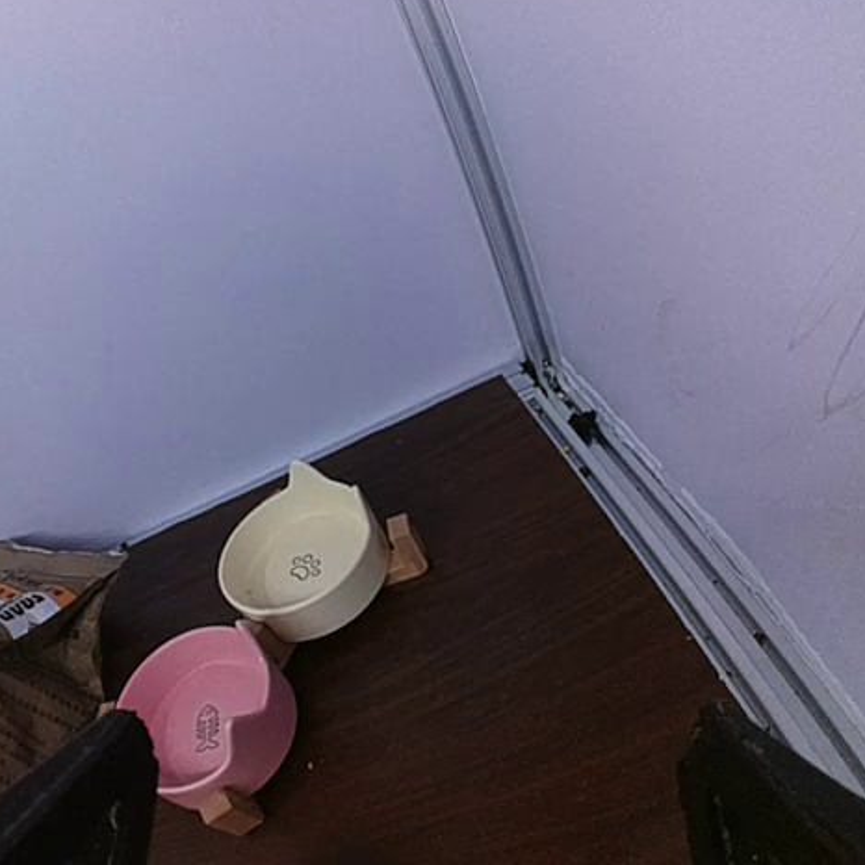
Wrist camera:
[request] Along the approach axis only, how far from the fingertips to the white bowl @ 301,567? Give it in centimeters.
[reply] About 31.7 centimeters
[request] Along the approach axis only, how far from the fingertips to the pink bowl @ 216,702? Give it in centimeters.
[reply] About 21.4 centimeters
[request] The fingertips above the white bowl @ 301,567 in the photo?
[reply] No
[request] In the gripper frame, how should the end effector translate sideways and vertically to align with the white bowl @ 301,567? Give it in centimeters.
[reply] 8.4 centimeters to the left; 20.5 centimeters down
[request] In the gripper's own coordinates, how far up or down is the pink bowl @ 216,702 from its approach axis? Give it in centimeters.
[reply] 24.8 centimeters down
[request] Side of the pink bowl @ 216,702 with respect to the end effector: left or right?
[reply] Left
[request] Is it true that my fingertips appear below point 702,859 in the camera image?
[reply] No
